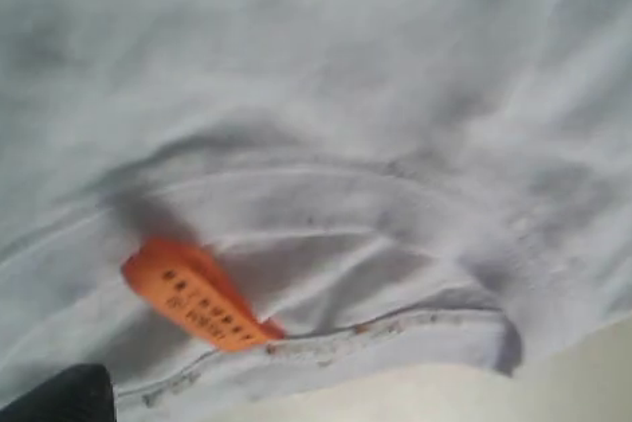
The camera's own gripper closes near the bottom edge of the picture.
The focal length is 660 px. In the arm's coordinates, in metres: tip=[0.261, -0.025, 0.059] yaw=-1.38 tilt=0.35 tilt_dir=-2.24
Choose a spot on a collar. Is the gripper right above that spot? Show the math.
Collar: pixel (350, 340)
Spot straight below the gripper: (318, 208)
Offset right in the picture ≈ 0.008 m
Offset up in the picture ≈ -0.047 m
Picture right, in the arm's axes = (cos(yaw), sin(yaw)) = (cos(-1.38), sin(-1.38)) = (0.190, -0.982)
Picture up, in the arm's axes = (-sin(yaw), cos(yaw)) = (0.982, 0.190)
Move = offset right × picture right + offset up × picture up = 0.008 × (0.190, -0.982) + (-0.047) × (0.982, 0.190) = (-0.045, -0.017) m
Target = tip + move = (0.261, -0.025) + (-0.045, -0.017) = (0.216, -0.042) m
Length of the move = √((-0.045)² + (-0.017)²) = 0.048 m
Lined up (within 0.02 m)? 0.048 ≥ 0.02, so no
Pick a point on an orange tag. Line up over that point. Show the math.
Orange tag: pixel (195, 294)
Spot straight below the gripper: (318, 208)
Offset right in the picture ≈ -0.035 m
Offset up in the picture ≈ -0.016 m
Picture right, in the arm's axes = (cos(yaw), sin(yaw)) = (cos(-1.38), sin(-1.38)) = (0.190, -0.982)
Picture up, in the arm's axes = (-sin(yaw), cos(yaw)) = (0.982, 0.190)
Move = offset right × picture right + offset up × picture up = -0.035 × (0.190, -0.982) + (-0.016) × (0.982, 0.190) = (-0.022, 0.031) m
Target = tip + move = (0.261, -0.025) + (-0.022, 0.031) = (0.239, 0.006) m
Length of the move = √((-0.022)² + 0.031²) = 0.038 m
Already lined up (within 0.02 m)? 0.038 ≥ 0.02, so no
